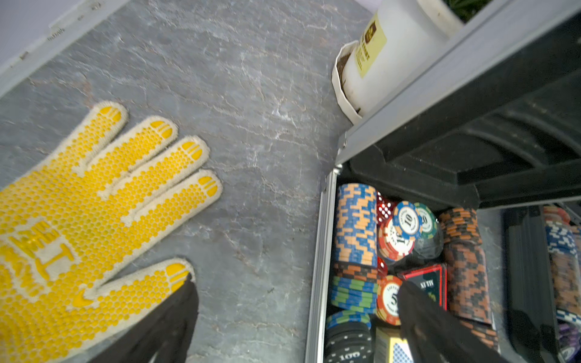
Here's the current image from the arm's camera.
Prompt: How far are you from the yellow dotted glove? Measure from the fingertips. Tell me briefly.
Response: Around 173 mm, I'd say.

